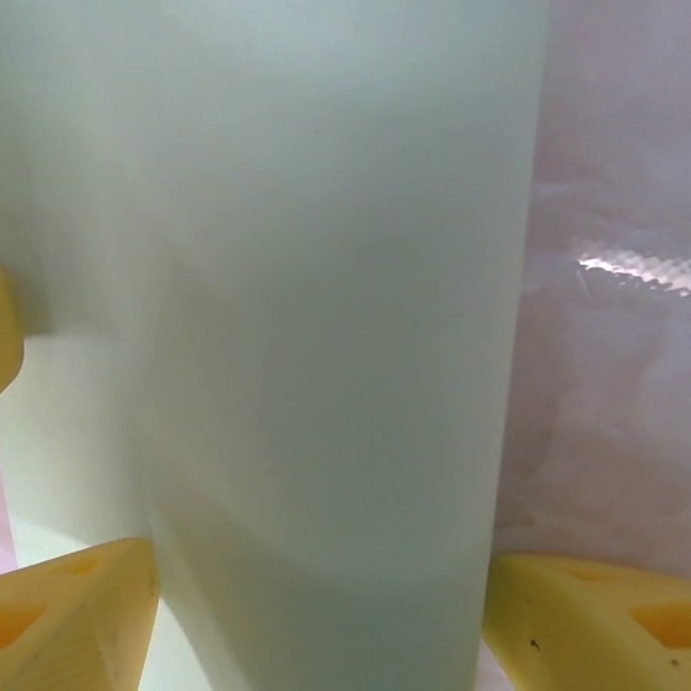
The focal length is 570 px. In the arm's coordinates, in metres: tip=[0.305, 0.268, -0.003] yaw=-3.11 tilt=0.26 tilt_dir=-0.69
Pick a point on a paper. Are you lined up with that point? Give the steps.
Paper: pixel (303, 288)
Where the gripper would land: (335, 565)
Gap right in the image ≈ -0.001 m
Gap up in the image ≈ 0.048 m
Image right, in the arm's axes = (cos(yaw), sin(yaw)) = (cos(-3.11), sin(-3.11)) = (-1.000, -0.032)
Image up, in the arm's axes = (-sin(yaw), cos(yaw)) = (0.032, -1.000)
Move = gap right · image right + gap up · image up = -0.001 · (-1.000, -0.032) + 0.048 · (0.032, -1.000) = (0.003, -0.048) m
Target = tip + move = (0.305, 0.268) + (0.003, -0.048) = (0.308, 0.220) m
Distance to move = √(0.003² + (-0.048)²) = 0.048 m
Lined up (within 0.02 m)? 0.048 ≥ 0.02, so no
